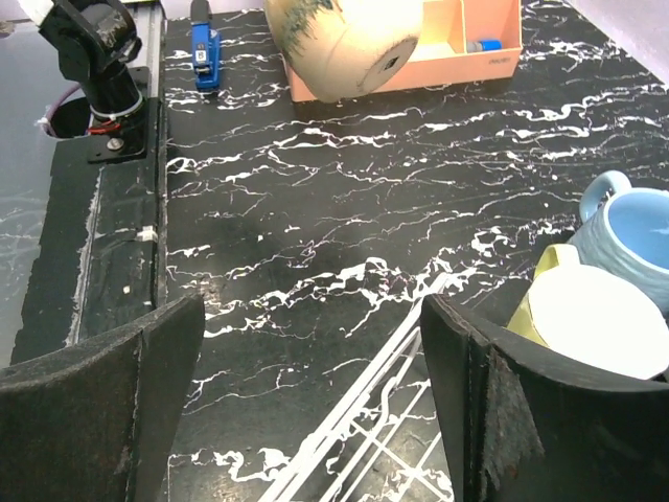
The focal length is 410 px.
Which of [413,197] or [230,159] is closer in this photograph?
[413,197]

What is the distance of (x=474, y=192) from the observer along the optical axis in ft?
1.524

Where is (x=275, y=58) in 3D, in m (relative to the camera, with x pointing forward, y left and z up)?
(0.626, 0.092, 0.301)

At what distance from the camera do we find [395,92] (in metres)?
0.574

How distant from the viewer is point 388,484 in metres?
0.299

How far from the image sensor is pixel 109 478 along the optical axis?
87 millimetres

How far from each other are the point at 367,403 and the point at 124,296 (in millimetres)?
249

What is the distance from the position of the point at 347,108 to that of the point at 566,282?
15.10 inches

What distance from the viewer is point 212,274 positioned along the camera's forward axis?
0.404m

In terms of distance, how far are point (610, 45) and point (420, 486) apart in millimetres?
717

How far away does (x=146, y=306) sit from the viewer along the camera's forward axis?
38.6 cm

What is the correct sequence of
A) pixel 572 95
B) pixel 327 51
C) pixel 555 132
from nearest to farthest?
1. pixel 327 51
2. pixel 555 132
3. pixel 572 95

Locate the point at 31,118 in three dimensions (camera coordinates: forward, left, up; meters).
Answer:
(0.550, 0.410, 0.184)

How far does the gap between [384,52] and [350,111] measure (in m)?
0.296

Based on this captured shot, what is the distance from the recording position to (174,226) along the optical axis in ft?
1.441

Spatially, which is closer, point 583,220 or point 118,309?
point 118,309

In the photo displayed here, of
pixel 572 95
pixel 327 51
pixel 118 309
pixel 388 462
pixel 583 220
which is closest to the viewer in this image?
pixel 327 51

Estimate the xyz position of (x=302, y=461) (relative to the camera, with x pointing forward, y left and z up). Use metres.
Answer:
(0.305, 0.024, -0.154)

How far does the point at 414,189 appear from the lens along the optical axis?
1.533 feet

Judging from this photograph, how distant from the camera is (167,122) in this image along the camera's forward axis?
1.768 ft

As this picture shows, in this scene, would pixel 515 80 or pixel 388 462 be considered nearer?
pixel 388 462

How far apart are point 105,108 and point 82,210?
0.492 ft

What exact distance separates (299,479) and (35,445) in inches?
10.69
